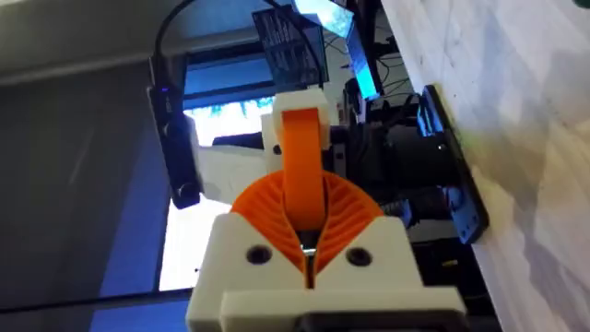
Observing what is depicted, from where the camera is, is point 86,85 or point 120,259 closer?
point 120,259

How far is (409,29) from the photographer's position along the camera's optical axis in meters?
0.525

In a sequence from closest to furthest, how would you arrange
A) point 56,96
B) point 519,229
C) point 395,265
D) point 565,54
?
point 395,265 → point 565,54 → point 519,229 → point 56,96

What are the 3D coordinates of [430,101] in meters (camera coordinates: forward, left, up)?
(0.442, -0.170, 0.074)

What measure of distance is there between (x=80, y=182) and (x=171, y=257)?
1.023 m

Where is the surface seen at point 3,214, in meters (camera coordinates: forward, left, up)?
(2.710, 2.390, -0.450)

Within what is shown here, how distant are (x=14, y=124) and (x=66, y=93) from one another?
20.84 inches

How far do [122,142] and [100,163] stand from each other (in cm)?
24.2

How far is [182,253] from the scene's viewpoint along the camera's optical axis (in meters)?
2.479

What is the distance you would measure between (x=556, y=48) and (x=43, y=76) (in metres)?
3.993

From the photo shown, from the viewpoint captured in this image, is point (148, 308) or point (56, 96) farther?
point (56, 96)

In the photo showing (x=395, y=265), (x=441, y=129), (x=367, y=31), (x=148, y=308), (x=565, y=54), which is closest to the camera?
(x=395, y=265)

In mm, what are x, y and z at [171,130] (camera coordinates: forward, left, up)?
(311, 118, 26)

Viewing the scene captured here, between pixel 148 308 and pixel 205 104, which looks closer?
pixel 148 308

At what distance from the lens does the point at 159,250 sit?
2.454m

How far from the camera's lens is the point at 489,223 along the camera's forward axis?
34.2 centimetres

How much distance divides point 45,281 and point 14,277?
27.2cm

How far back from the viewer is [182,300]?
2.289m

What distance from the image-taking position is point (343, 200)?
147 mm

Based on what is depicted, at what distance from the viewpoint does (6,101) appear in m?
3.156

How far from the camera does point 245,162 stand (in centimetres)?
29.4

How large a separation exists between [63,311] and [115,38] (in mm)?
2246

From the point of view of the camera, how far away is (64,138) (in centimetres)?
291.3
